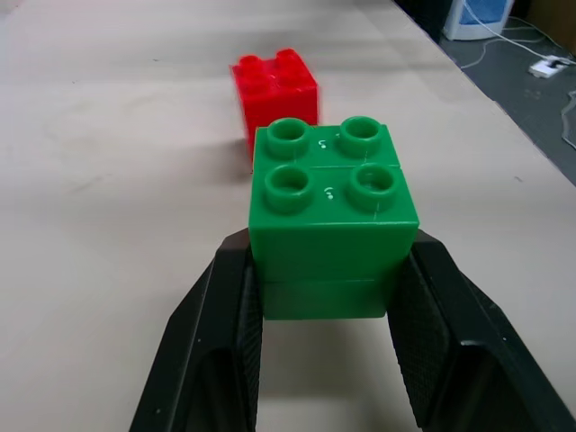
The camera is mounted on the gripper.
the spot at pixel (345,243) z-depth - 7.3 cm
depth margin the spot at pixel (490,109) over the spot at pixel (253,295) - 10.7 cm
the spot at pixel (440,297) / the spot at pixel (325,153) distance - 4.1 cm
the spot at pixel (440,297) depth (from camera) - 6.5 cm
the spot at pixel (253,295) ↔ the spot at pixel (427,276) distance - 3.6 cm
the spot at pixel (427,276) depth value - 7.0 cm
